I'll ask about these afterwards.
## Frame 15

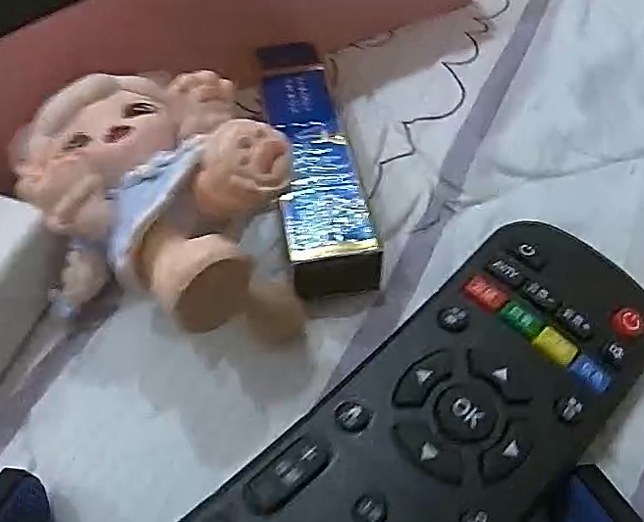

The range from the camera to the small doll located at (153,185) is 109 mm.
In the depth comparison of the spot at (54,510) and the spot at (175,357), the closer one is the spot at (54,510).
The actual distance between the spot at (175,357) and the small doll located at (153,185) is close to 37 mm.
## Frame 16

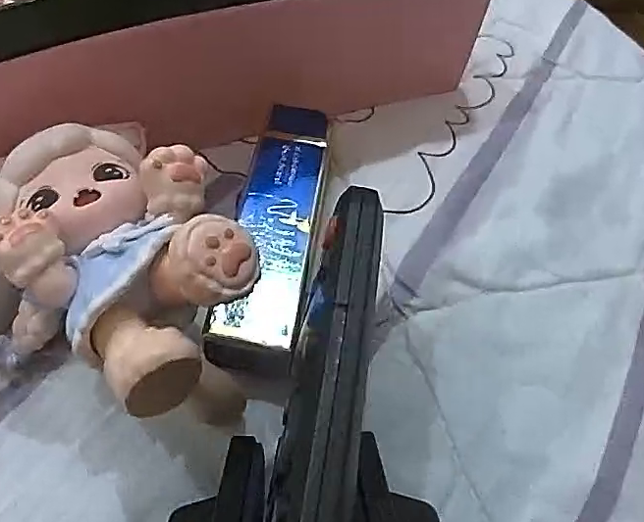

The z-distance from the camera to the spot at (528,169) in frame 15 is 151 mm.
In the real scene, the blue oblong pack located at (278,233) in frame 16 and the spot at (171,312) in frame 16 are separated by 43 mm, point to point.
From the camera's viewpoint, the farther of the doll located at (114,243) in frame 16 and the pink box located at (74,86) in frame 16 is the pink box.
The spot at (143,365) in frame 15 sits 122 mm from the camera.
